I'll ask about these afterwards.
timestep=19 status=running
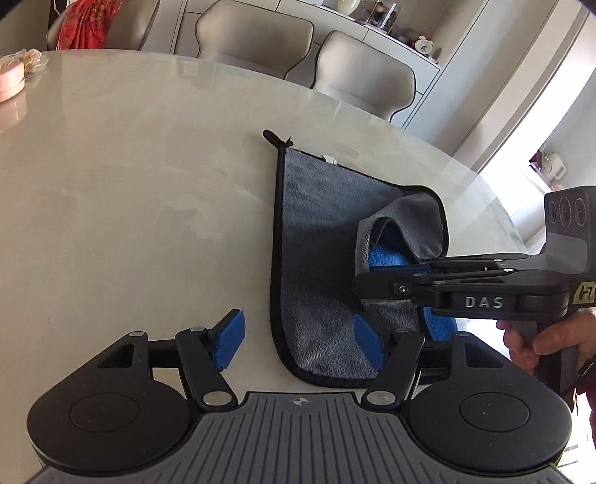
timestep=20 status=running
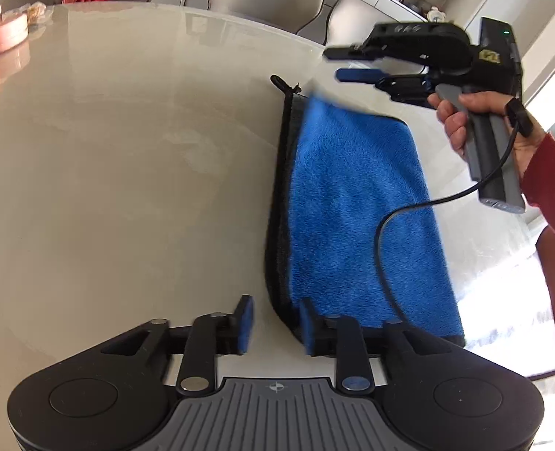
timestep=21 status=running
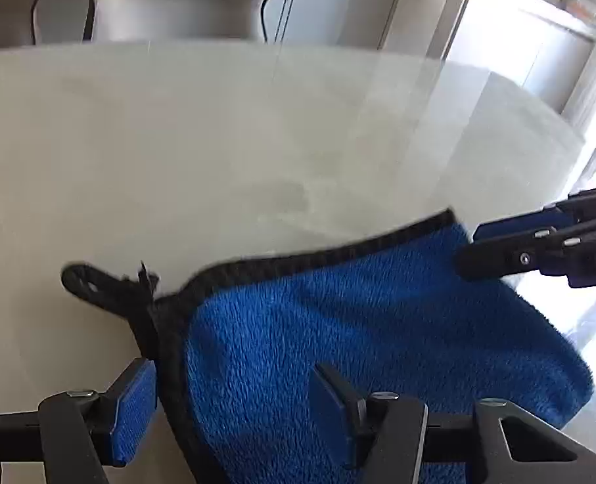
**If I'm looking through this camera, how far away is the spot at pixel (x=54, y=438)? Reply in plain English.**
Around 77 mm.

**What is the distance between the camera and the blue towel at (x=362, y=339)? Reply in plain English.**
Roughly 212 mm from the viewpoint.

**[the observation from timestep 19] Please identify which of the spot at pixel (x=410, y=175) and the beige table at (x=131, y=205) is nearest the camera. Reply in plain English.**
It's the beige table at (x=131, y=205).

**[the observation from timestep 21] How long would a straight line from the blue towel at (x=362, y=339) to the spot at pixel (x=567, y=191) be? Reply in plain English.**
About 374 mm apart.

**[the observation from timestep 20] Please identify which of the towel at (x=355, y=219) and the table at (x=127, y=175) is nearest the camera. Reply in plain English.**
It looks like the table is nearer.

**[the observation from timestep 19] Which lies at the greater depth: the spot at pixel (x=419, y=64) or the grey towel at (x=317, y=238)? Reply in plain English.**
I think the spot at pixel (x=419, y=64).

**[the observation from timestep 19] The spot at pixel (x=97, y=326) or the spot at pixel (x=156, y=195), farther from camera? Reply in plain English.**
My answer is the spot at pixel (x=156, y=195).

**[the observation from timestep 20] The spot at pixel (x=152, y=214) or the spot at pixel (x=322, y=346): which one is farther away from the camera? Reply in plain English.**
I think the spot at pixel (x=152, y=214).

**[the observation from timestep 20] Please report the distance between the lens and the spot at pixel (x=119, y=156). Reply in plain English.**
205 mm, roughly.

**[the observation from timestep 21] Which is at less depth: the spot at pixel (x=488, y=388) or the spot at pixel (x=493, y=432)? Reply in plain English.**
That's the spot at pixel (x=493, y=432).

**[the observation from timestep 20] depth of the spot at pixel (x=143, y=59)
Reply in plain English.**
Estimated at 295 mm.

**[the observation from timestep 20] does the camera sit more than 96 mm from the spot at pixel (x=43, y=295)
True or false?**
true

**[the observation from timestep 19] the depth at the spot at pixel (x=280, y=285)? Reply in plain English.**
That's 225 mm.

